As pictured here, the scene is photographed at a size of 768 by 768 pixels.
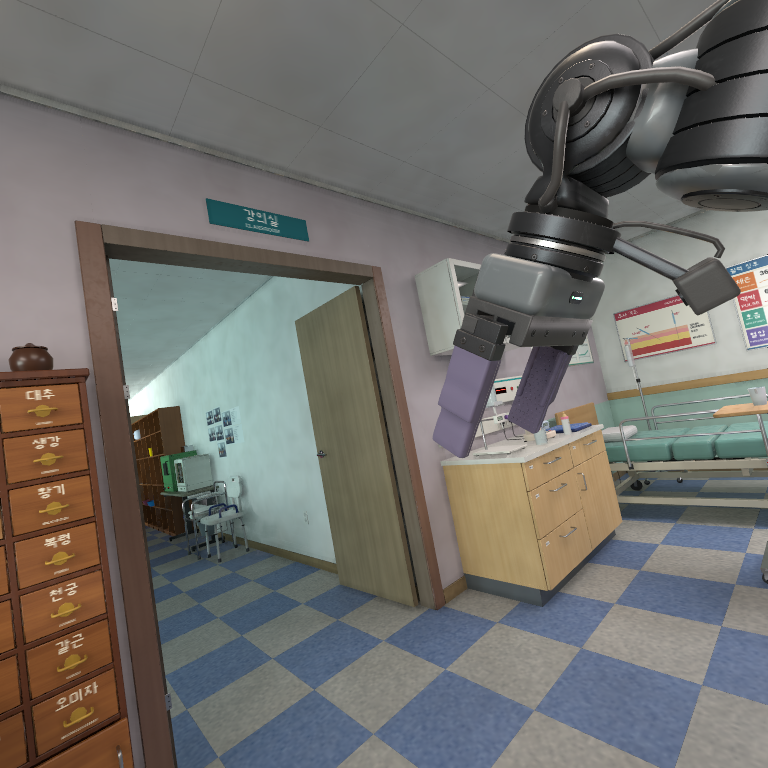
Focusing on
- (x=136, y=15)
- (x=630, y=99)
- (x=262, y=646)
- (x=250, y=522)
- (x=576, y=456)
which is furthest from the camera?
(x=250, y=522)

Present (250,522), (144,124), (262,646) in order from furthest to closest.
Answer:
(250,522) > (262,646) > (144,124)

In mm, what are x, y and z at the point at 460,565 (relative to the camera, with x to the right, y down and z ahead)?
(509, 1209, 2629)

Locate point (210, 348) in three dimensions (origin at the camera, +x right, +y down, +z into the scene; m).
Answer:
(-2.230, -0.456, 5.074)

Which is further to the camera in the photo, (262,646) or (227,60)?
(262,646)

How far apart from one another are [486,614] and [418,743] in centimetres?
91.1

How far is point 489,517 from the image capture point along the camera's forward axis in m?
2.441

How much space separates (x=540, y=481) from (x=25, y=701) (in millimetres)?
2277

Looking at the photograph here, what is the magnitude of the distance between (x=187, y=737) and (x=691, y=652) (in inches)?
86.81

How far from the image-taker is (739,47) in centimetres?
17.0

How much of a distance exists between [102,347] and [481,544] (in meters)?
2.282

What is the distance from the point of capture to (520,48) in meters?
1.742

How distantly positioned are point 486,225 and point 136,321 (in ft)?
12.135

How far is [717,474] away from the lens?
11.610 feet

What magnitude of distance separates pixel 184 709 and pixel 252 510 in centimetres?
264.9

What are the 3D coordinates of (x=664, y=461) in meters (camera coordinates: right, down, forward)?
(2.222, 0.614, 3.128)

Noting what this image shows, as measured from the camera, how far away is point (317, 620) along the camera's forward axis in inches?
101.01

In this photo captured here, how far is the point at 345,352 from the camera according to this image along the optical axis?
277.6 centimetres

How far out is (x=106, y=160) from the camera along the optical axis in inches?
65.92

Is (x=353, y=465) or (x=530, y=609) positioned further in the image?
(x=353, y=465)

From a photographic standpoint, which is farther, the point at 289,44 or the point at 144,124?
the point at 144,124

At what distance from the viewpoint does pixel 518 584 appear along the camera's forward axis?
2330 mm

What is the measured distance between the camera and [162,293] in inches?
142.80
